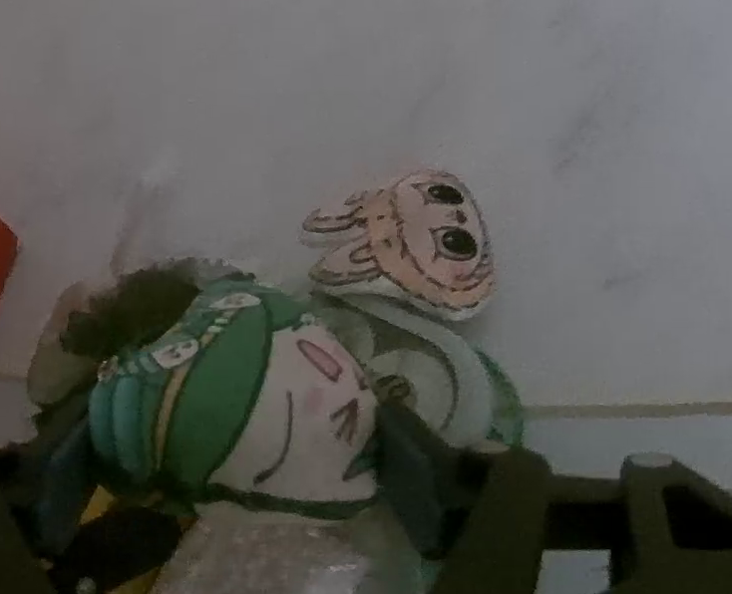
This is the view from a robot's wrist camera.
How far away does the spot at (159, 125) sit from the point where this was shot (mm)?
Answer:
~321mm
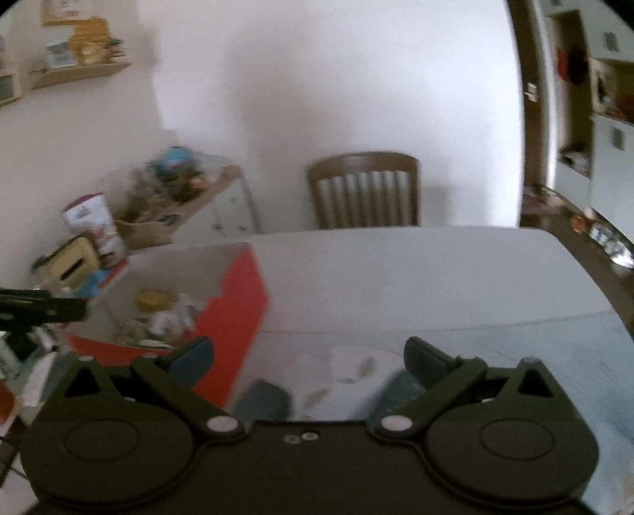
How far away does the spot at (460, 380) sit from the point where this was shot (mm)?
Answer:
~72mm
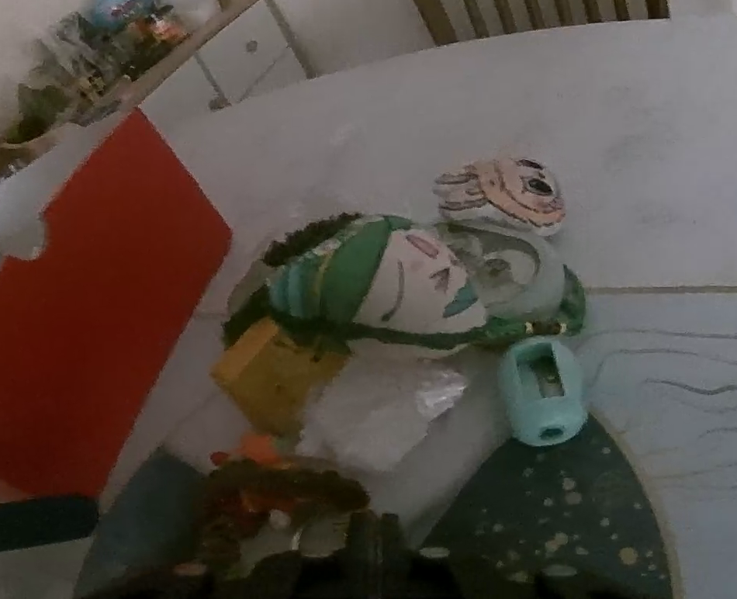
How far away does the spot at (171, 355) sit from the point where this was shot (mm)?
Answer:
~308mm
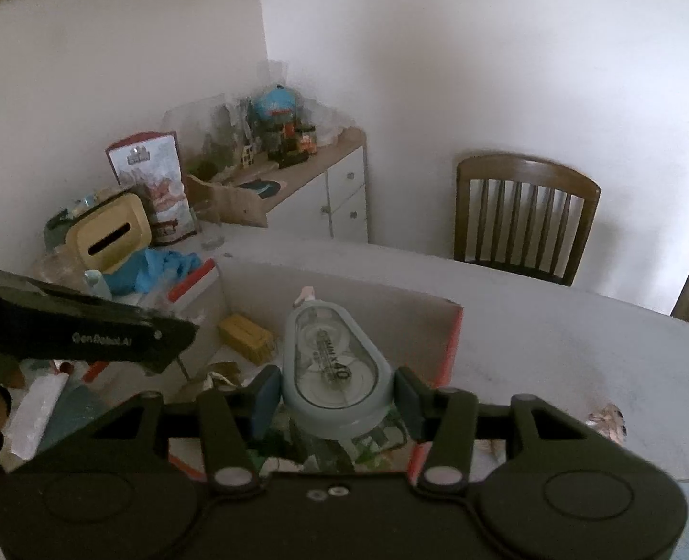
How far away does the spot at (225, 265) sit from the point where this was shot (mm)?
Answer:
~391mm
